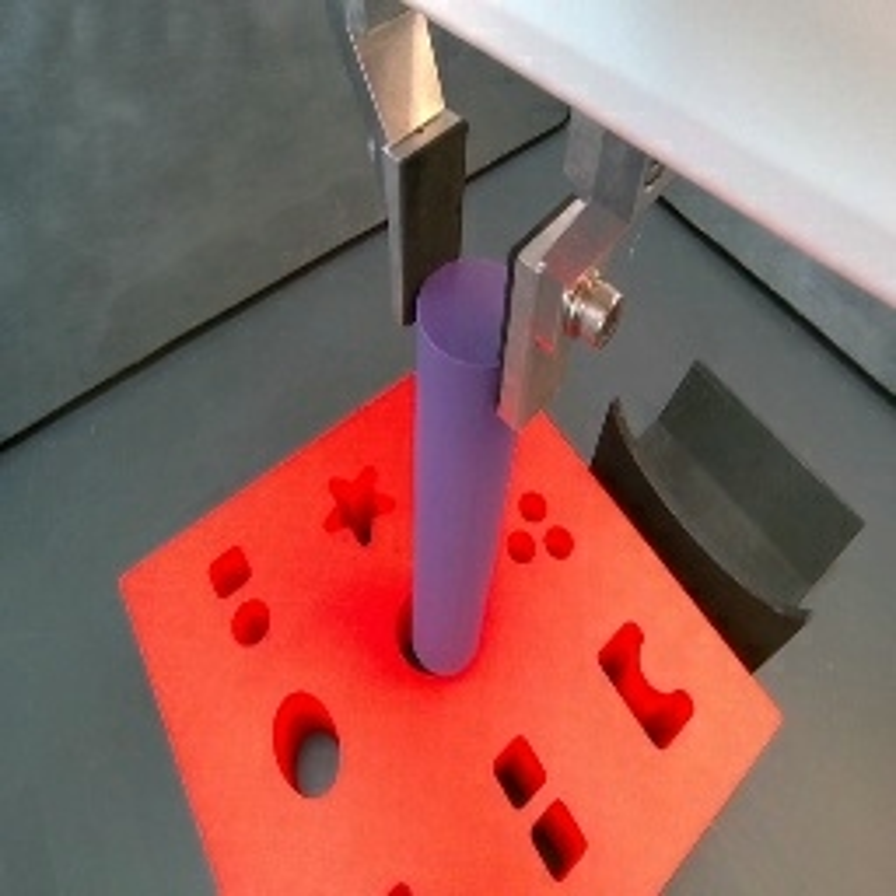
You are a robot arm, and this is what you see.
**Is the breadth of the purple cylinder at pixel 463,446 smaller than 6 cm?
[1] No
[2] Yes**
2

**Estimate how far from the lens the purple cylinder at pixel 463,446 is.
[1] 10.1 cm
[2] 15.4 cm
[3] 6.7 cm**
2

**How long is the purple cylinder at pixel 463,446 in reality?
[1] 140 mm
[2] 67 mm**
1

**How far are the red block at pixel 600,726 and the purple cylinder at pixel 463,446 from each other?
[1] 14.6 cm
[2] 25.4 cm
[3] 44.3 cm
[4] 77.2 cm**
1

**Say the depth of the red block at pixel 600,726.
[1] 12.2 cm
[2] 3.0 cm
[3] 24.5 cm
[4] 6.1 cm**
3

